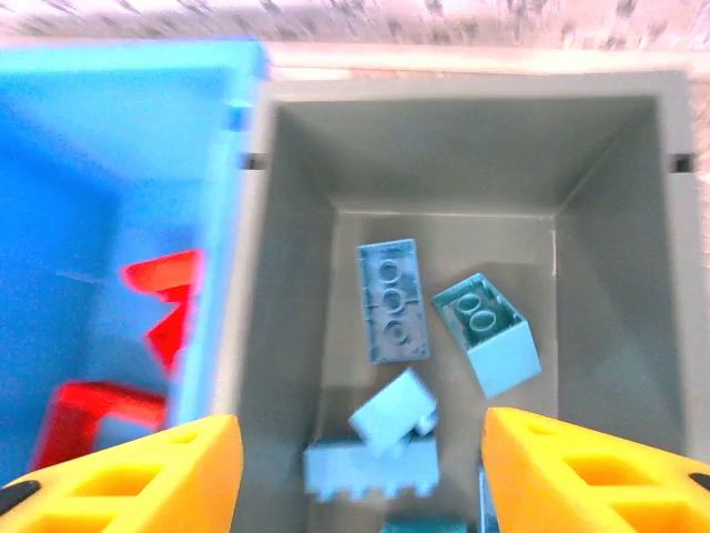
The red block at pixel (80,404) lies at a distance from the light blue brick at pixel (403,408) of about 18 cm.
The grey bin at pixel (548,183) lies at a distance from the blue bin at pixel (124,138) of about 23 cm.
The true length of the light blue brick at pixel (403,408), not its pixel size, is 3 cm.
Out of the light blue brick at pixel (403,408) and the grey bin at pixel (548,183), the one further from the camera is the grey bin.
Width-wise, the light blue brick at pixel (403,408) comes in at 2 cm.
